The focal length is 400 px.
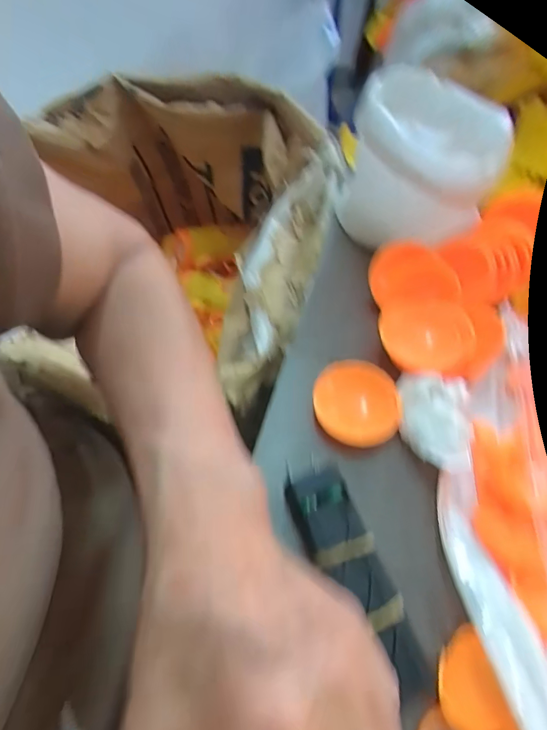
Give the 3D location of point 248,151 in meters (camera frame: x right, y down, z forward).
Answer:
(-0.031, -0.266, 0.500)

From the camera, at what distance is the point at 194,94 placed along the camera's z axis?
44.7cm

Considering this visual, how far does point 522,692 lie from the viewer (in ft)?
0.552

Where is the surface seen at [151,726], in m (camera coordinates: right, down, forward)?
(-0.037, 0.109, 0.121)

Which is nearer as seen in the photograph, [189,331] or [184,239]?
[189,331]

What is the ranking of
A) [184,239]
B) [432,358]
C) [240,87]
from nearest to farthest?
[432,358], [240,87], [184,239]

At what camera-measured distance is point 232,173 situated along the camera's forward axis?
0.546 meters

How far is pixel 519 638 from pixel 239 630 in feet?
0.460

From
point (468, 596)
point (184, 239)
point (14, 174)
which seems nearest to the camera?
point (14, 174)

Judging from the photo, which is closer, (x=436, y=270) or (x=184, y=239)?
(x=436, y=270)

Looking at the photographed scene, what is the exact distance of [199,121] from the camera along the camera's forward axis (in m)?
0.455

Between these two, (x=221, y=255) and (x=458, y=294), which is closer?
(x=458, y=294)

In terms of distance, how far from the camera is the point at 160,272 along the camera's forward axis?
0.242 metres

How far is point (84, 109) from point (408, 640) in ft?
1.917

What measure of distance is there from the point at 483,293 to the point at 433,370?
71 millimetres

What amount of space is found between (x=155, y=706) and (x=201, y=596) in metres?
0.032

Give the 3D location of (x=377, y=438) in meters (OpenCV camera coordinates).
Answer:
(0.064, 0.045, 0.247)

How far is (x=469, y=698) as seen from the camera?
0.188 m

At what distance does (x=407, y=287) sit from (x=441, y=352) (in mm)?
52

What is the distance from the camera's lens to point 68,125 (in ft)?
1.540

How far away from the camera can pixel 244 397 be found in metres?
0.301

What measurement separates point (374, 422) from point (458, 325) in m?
0.093

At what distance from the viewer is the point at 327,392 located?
0.861ft
